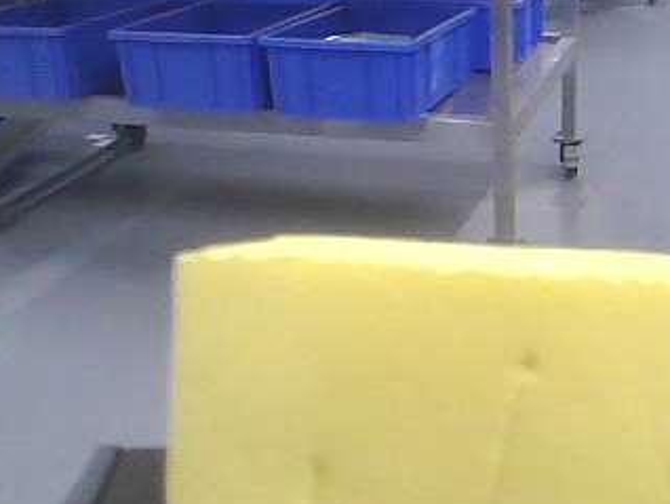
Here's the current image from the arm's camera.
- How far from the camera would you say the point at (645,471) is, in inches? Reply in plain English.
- Measured from the camera, the point at (645,471) is 3.6 inches away.
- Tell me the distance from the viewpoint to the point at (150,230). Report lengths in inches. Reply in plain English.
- From the viewpoint of this photo, the point at (150,230) is 109.5 inches away.
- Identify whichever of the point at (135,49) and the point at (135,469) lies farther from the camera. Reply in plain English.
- Between the point at (135,469) and the point at (135,49), the one that lies farther from the camera is the point at (135,49).
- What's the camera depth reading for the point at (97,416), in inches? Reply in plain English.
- The point at (97,416) sits 79.4 inches from the camera.
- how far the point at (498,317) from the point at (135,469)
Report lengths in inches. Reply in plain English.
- Measured point to point, the point at (498,317) and the point at (135,469) are 1.7 inches apart.
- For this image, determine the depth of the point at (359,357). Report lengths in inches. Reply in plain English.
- The photo places the point at (359,357) at a depth of 3.5 inches.
